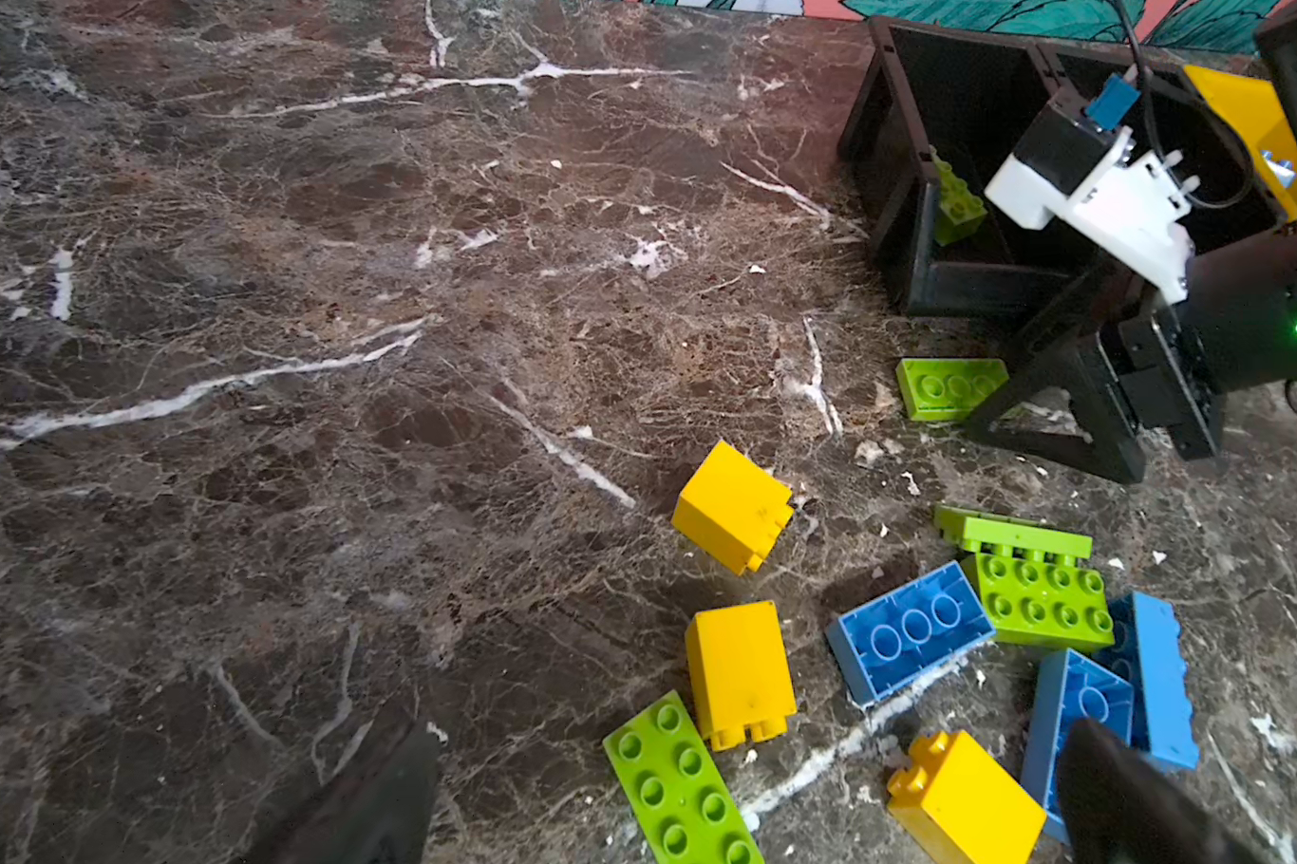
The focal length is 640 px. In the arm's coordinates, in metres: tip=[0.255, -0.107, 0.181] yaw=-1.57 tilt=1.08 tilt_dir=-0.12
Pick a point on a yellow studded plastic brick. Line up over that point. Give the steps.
Yellow studded plastic brick: at (962, 805)
Where the gripper would land: (632, 816)
Error right in the image ~ 0.115 m
Error up in the image ~ 0.002 m
Image right, in the arm's axes = (cos(yaw), sin(yaw)) = (cos(-1.57), sin(-1.57)) = (0.001, -1.000)
Image up, in the arm's axes = (-sin(yaw), cos(yaw)) = (1.000, 0.001)
Move = error right * image right + error up * image up = 0.115 * (0.001, -1.000) + 0.002 * (1.000, 0.001) = (0.002, -0.115) m
Goal = tip + move = (0.255, -0.107) + (0.002, -0.115) = (0.257, -0.222) m
Distance to move = sqrt(0.002**2 + (-0.115)**2) = 0.115 m
Lined up before the move (within 0.02 m)? 0.115 >= 0.02, so no
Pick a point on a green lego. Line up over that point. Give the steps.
Green lego: at (696, 833)
Where the gripper would land: (632, 816)
Error right in the image ~ 0.023 m
Error up in the image ~ -0.004 m
Image right, in the arm's axes = (cos(yaw), sin(yaw)) = (cos(-1.57), sin(-1.57)) = (0.001, -1.000)
Image up, in the arm's axes = (-sin(yaw), cos(yaw)) = (1.000, 0.001)
Move = error right * image right + error up * image up = 0.023 * (0.001, -1.000) + (-0.004) * (1.000, 0.001) = (-0.004, -0.023) m
Goal = tip + move = (0.255, -0.107) + (-0.004, -0.023) = (0.251, -0.130) m
Distance to move = sqrt((-0.004)**2 + (-0.023)**2) = 0.023 m
Lined up before the move (within 0.02 m)? 0.023 >= 0.02, so no
